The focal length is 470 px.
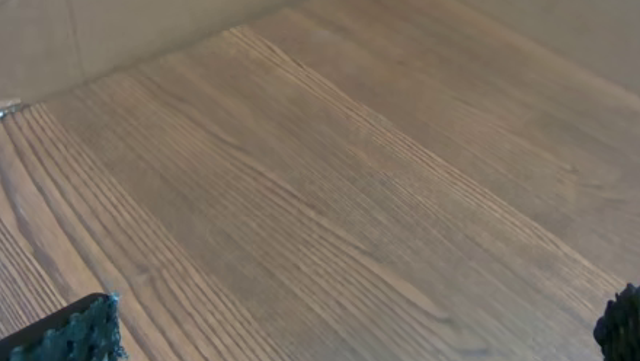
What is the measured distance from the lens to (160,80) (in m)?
0.57

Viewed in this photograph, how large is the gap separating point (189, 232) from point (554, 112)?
19.88 inches

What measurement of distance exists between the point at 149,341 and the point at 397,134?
1.120ft

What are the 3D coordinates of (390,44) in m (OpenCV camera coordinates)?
(0.106, -0.203, 0.690)

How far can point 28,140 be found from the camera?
0.48 m

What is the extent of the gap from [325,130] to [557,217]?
27.7cm

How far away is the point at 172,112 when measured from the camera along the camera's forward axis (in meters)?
0.54

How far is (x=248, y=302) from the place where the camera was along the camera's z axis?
1.316ft

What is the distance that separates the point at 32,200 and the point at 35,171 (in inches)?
1.40

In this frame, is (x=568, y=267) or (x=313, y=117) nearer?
(x=568, y=267)

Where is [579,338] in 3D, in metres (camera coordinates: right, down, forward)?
(0.231, 0.141, 0.413)

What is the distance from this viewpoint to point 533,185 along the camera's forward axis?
534 millimetres

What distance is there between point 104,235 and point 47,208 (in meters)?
0.06

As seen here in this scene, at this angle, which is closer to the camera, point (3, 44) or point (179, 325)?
point (179, 325)

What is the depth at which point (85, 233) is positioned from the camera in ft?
1.39

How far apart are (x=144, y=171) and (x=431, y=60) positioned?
0.43 meters

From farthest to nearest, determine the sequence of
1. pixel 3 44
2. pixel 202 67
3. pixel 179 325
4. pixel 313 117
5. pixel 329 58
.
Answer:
pixel 329 58
pixel 202 67
pixel 313 117
pixel 3 44
pixel 179 325

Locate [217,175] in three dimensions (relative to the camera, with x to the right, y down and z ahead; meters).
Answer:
(-0.103, -0.006, 0.485)

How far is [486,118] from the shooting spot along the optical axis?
60.3cm

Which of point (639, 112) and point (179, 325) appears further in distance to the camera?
point (639, 112)

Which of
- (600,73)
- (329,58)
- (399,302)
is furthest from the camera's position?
(600,73)

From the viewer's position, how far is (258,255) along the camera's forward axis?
0.43 meters

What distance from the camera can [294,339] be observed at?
384 millimetres
